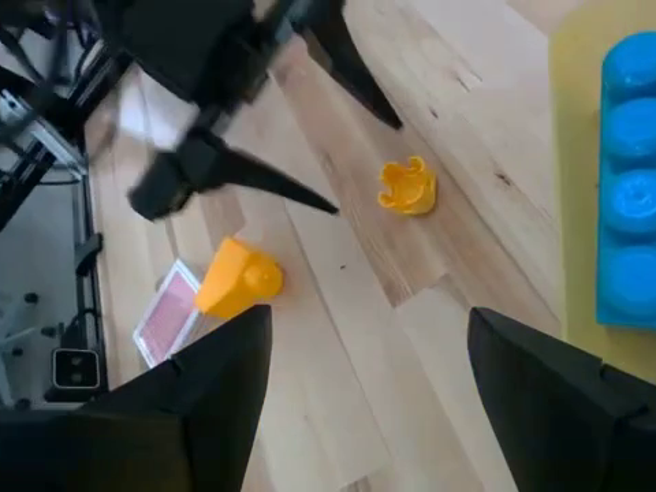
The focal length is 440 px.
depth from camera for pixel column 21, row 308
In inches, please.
About 109.1 in.
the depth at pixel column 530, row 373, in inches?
About 3.1 in.
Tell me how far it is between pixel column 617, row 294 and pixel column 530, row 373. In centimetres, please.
About 11.8 cm.
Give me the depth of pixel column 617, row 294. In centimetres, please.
About 16.9 cm.
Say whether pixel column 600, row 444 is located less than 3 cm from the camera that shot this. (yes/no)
No.
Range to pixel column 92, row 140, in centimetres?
About 66.4 cm.
